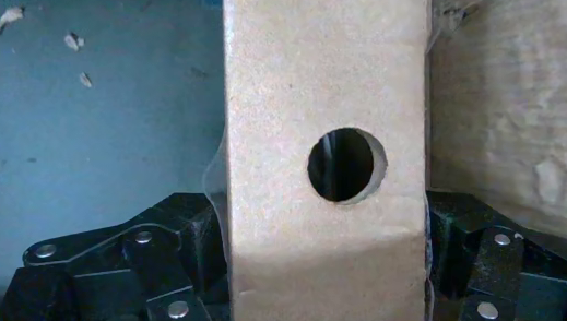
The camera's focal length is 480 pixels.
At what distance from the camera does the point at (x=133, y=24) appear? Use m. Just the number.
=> 0.285
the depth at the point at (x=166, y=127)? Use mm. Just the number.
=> 300
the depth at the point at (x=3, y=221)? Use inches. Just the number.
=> 11.4
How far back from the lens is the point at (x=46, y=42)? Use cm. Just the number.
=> 27.9
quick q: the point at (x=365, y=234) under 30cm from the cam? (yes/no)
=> Yes
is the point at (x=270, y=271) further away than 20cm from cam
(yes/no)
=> No
